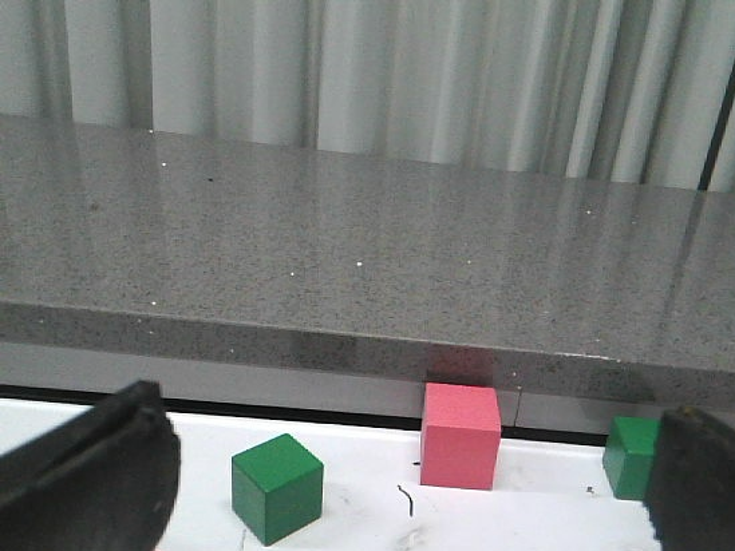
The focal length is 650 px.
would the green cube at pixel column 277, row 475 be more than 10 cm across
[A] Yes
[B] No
B
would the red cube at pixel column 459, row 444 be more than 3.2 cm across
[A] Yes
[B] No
A
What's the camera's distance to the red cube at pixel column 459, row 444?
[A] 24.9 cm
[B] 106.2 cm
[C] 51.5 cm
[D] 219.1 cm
C
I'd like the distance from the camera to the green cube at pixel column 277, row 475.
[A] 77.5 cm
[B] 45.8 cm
B
